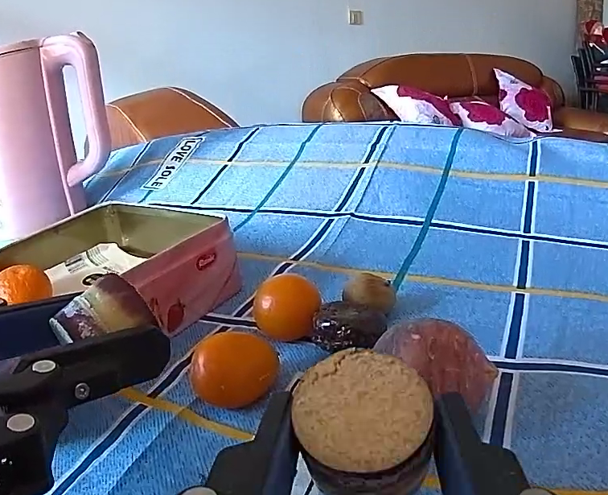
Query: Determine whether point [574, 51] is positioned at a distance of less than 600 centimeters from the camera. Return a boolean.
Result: True
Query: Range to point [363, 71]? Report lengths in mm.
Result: 2658 millimeters, roughly.
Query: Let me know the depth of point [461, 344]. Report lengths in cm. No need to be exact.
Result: It's roughly 17 centimeters from the lens.
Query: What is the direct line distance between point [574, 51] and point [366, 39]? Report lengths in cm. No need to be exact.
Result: Straight line: 217 centimeters.
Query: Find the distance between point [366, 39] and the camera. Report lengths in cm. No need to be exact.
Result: About 277 centimeters from the camera.
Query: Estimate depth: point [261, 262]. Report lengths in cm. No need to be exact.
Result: 35 centimeters.
